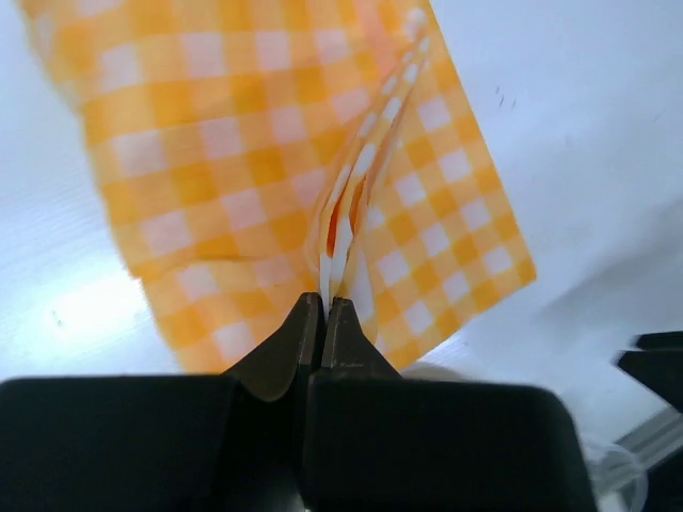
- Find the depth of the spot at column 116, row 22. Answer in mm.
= 304
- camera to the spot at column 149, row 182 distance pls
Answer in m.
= 0.321
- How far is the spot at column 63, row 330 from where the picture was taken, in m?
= 0.314
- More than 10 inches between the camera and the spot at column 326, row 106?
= Yep.
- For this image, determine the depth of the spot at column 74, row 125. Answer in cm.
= 30.8
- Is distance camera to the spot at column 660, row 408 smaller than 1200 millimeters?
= Yep.
